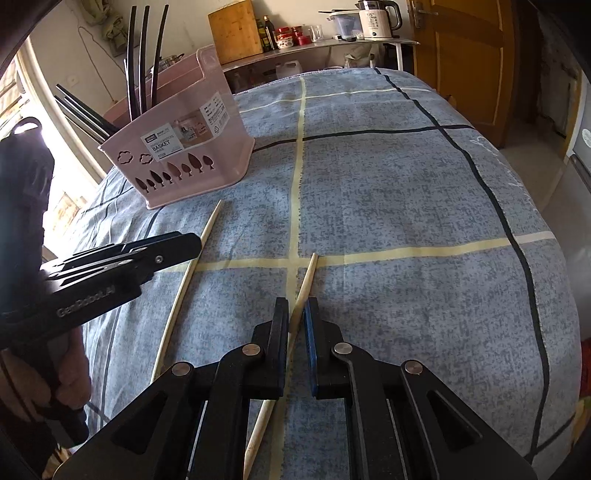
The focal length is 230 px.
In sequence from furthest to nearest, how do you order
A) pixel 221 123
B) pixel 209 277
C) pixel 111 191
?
1. pixel 111 191
2. pixel 221 123
3. pixel 209 277

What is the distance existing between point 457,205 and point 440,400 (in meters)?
0.138

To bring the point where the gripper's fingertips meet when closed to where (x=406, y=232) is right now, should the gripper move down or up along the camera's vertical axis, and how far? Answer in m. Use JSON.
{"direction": "up", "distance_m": 0.047}

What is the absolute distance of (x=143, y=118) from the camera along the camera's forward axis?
147 millimetres

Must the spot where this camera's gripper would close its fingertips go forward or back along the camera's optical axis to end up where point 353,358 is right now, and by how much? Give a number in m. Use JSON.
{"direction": "back", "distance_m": 0.056}

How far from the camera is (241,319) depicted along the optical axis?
133mm

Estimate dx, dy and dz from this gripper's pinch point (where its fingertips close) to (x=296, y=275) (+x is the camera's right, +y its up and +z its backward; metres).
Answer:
(0.000, 0.020, -0.011)

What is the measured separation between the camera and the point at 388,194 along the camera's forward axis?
0.155m

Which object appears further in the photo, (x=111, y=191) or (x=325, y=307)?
(x=111, y=191)

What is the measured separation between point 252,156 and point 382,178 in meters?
0.146

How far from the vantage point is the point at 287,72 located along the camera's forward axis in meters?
1.108

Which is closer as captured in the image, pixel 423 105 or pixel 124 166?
pixel 124 166

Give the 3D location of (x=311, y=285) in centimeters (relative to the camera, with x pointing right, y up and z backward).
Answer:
(1.0, -2.2, -13.4)

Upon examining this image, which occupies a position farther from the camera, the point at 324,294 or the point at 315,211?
the point at 315,211

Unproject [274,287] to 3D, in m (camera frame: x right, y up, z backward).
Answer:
(-0.012, -0.025, -0.140)

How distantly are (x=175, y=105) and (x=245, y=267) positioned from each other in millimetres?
149

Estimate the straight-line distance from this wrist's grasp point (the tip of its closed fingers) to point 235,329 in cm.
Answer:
4.0

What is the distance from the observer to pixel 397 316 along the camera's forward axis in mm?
111

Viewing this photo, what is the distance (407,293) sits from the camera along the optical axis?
0.116 m

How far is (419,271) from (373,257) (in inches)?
1.17

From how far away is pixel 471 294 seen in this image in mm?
102

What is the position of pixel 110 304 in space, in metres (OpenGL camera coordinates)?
(-0.087, -0.027, -0.079)

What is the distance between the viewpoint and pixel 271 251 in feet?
0.510

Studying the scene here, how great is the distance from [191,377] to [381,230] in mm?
133

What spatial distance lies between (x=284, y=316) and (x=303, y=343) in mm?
26

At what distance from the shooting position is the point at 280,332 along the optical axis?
9.1cm

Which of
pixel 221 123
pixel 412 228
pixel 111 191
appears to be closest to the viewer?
pixel 412 228
